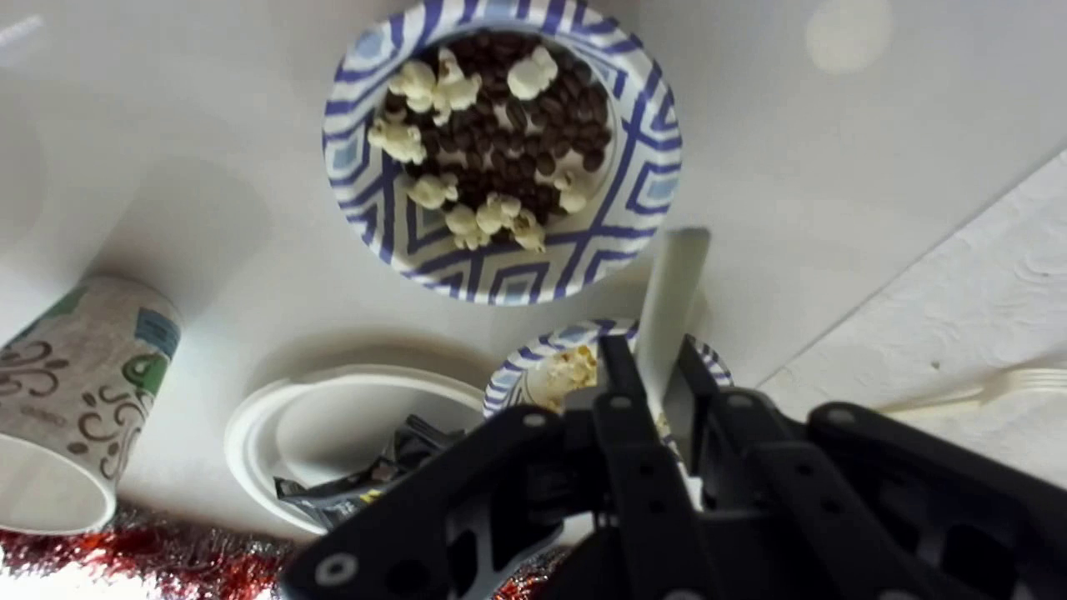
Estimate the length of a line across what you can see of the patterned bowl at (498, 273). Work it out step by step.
True span ≈ 14.8 cm
Edge pixels: (323, 152), (680, 152)
Apparent span = 680 − 323 = 357 px
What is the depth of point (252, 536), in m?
0.53
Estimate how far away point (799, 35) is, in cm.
25.5
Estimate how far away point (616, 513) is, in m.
0.09
